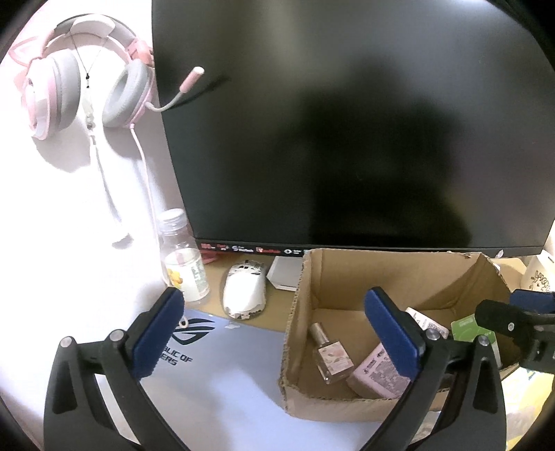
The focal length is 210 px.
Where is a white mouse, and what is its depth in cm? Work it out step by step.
Pixel: (243, 299)
Opposite edges: (223, 289), (264, 289)
Size in the image = 264 - 223 = 41 px
True size ≈ 5.9 cm
Depth = focal length · true size / size in the image = 210 · 5.9 / 41 = 30.2 cm
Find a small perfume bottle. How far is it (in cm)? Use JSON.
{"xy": [332, 359], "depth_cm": 18.2}
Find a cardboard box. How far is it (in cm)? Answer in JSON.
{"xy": [444, 285], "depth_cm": 20.2}
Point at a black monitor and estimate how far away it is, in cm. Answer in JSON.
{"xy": [357, 124], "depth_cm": 15.8}
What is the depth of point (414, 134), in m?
0.147
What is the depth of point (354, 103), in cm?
14.8
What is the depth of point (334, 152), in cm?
17.7
